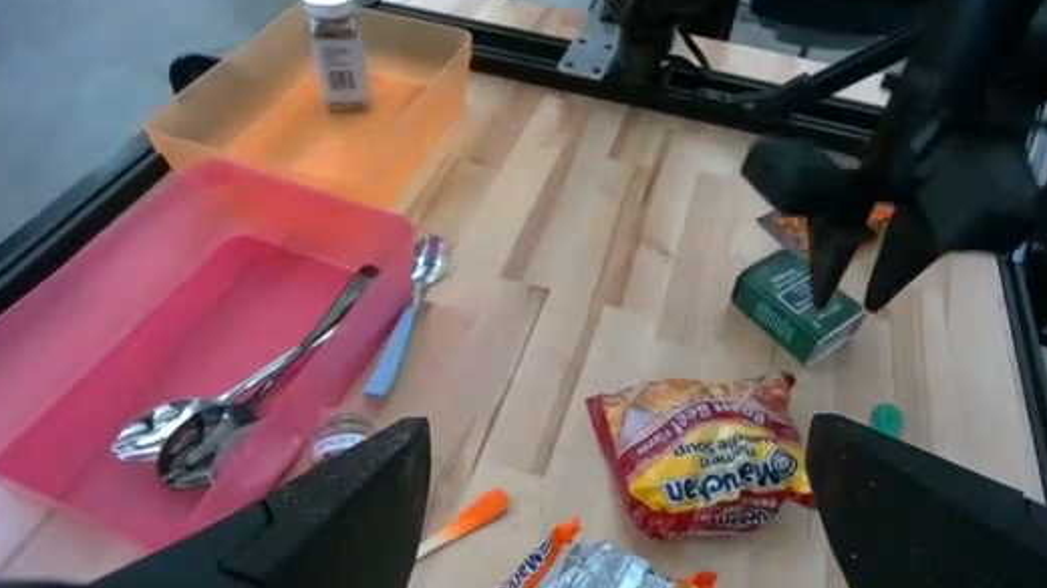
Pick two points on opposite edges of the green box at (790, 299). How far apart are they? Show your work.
Physical span ~ 8.7 cm
Opposite edges: (752, 266), (842, 344)
Span in pixels = sqrt((842 - 752)**2 + (344 - 266)**2) = 119 px
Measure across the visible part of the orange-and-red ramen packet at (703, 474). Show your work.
Physical span ~ 9.5 cm
Opposite edges: (689, 382), (712, 531)
Span in pixels = sqrt((712 - 689)**2 + (531 - 382)**2) = 151 px
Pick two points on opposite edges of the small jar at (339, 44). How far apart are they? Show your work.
Physical span ~ 4.4 cm
Opposite edges: (313, 50), (360, 41)
Span in pixels = sqrt((360 - 313)**2 + (50 - 41)**2) = 48 px
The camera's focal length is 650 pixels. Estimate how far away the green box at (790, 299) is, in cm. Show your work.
Depth = focal length * physical span / span in pixels = 650 * 8.7 / 119 = 47.5 cm
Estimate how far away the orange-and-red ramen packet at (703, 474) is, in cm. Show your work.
Depth = focal length * physical span / span in pixels = 650 * 9.5 / 151 = 40.9 cm
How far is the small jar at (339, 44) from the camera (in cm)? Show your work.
Depth = focal length * physical span / span in pixels = 650 * 4.4 / 48 = 59.6 cm
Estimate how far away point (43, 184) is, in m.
1.872
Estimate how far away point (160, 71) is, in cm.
226.8
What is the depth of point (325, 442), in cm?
37.5
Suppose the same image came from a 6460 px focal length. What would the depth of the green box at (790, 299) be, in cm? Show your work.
Depth = focal length * physical span / span in pixels = 6460 * 8.7 / 119 = 472.3 cm
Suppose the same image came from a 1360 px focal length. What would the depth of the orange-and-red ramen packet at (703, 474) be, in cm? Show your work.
Depth = focal length * physical span / span in pixels = 1360 * 9.5 / 151 = 85.6 cm
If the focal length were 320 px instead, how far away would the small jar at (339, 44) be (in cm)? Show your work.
Depth = focal length * physical span / span in pixels = 320 * 4.4 / 48 = 29.3 cm
